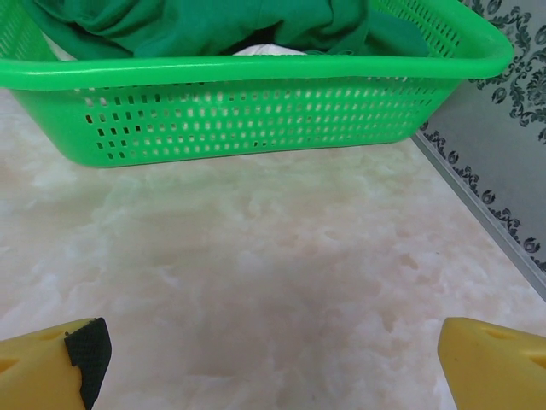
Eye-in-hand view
**Question:** how much further forward from the fingertips to the green plastic basket at column 256, row 111
Answer in m. Round it.
**Answer:** The green plastic basket at column 256, row 111 is 0.16 meters ahead.

**Question:** how to center the jaws on the green plastic basket at column 256, row 111? left or right, up or down, how much
Answer in m. Round it.
**Answer:** Approximately 0.01 meters left and 0.03 meters up.

